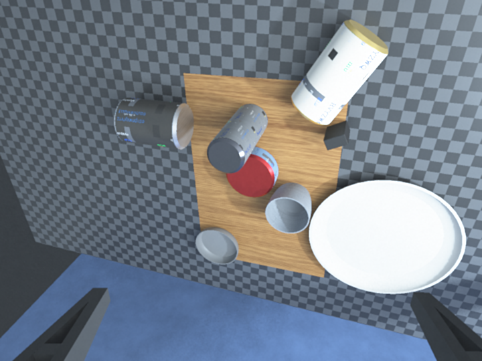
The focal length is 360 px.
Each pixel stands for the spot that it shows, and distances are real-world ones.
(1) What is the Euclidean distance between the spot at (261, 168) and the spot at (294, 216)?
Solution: about 118mm
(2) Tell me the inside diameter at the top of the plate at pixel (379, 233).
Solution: about 234mm
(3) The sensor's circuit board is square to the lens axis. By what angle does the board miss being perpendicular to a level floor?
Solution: about 53 degrees
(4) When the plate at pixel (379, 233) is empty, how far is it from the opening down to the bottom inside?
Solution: about 18mm
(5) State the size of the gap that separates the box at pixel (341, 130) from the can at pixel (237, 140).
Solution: about 91mm
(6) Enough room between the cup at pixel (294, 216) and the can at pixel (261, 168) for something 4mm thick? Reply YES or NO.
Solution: YES
